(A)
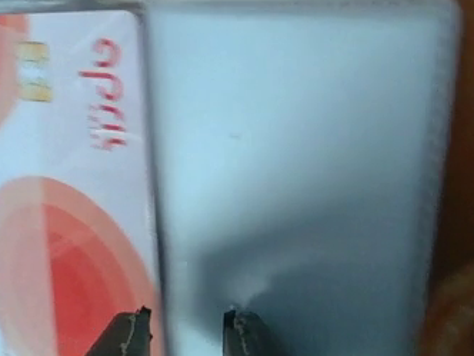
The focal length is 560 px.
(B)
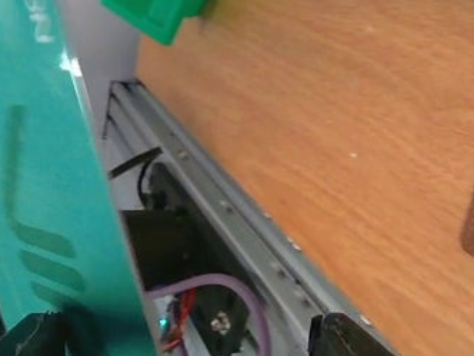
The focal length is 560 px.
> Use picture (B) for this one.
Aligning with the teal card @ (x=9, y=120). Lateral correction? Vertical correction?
Left by 2.7 centimetres, up by 3.9 centimetres.
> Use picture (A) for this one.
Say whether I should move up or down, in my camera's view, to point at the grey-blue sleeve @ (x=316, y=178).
Up.
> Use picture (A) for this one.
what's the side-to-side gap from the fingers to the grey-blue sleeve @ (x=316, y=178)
Right by 1.9 centimetres.
